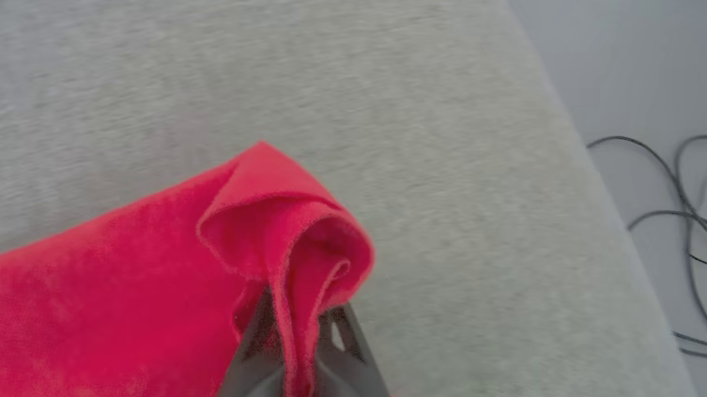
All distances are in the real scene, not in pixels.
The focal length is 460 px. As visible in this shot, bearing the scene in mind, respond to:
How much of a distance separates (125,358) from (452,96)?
163mm

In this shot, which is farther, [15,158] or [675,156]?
[675,156]

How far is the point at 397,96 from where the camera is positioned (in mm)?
202

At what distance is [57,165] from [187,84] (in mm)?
56

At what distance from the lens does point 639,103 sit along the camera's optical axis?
65.8 centimetres

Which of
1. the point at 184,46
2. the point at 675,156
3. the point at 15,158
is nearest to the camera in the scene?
the point at 15,158

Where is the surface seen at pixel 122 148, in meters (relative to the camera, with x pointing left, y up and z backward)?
(0.084, 0.018, -0.162)

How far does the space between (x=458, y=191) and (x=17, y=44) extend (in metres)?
0.182

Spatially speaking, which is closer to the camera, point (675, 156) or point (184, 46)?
point (184, 46)

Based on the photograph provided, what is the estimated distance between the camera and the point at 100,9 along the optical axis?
7.05 inches

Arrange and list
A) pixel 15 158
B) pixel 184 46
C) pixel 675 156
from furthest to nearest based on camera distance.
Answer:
pixel 675 156 > pixel 184 46 > pixel 15 158

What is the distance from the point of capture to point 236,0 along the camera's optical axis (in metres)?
0.198

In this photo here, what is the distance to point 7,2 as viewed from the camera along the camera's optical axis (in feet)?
0.556

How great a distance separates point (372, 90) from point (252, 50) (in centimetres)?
5.3

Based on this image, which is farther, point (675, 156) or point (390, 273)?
point (675, 156)

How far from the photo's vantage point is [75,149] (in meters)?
0.157

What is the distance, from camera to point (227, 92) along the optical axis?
0.181 m

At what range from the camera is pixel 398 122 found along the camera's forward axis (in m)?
0.198

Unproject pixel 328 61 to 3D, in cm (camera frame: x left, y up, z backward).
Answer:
(1.1, 5.8, -20.0)

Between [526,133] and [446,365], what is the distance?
0.099 meters

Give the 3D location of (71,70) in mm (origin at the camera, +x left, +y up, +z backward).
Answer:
(107, 49, -167)

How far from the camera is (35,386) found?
5.10 inches
